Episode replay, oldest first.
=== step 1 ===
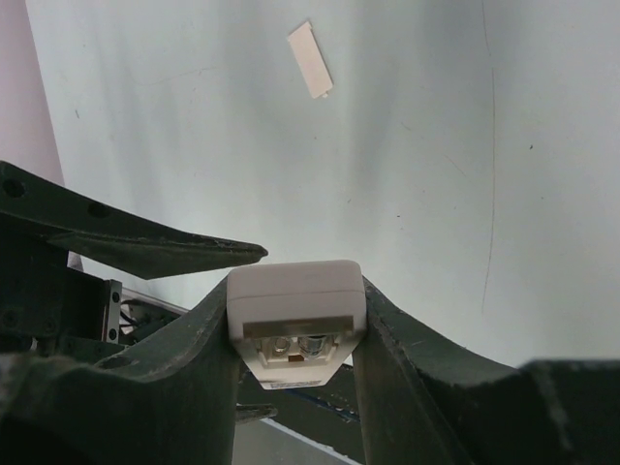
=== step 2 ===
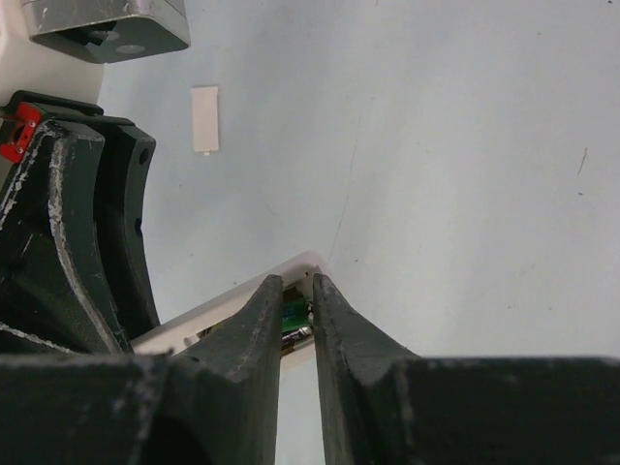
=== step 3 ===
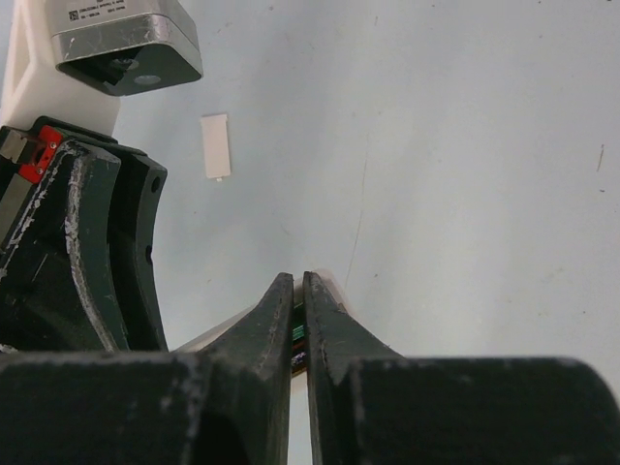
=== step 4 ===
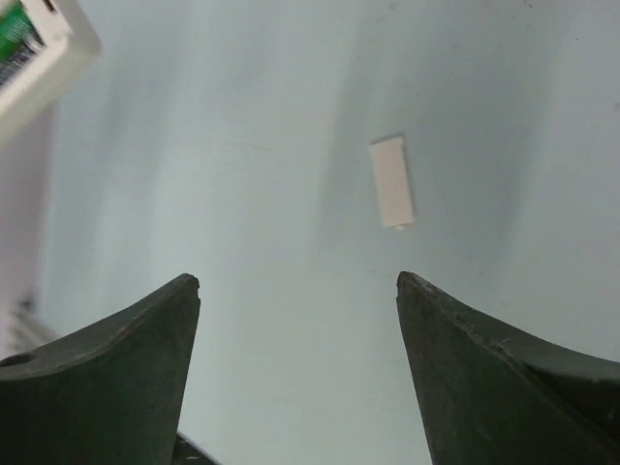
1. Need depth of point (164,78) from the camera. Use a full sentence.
From the lens, point (164,78) is about 0.441 meters away.
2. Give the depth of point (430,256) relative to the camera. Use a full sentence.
Seen from the camera, point (430,256) lies at a depth of 0.290 meters.
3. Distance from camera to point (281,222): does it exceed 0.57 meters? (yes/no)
No.
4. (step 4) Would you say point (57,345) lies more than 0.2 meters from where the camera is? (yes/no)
No.
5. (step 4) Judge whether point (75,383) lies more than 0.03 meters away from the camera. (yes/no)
Yes.
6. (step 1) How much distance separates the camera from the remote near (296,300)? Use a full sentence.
The remote near (296,300) is at a depth of 0.102 meters.
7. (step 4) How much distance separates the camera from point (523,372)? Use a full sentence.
The distance from the camera to point (523,372) is 0.068 meters.
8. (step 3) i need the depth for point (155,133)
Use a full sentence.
By my estimate, point (155,133) is 0.411 meters from the camera.
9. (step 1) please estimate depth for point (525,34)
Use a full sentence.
Point (525,34) appears at a camera distance of 0.279 meters.
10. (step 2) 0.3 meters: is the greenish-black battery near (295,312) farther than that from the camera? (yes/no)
No.
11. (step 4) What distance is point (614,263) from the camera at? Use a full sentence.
The range from the camera to point (614,263) is 0.234 meters.
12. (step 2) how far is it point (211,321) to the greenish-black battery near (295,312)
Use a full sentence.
Measured point to point, point (211,321) and the greenish-black battery near (295,312) are 0.036 meters apart.
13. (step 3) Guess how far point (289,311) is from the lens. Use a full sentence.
Along the camera's viewing axis, point (289,311) is 0.107 meters out.
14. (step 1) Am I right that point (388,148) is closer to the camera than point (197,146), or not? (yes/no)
Yes.
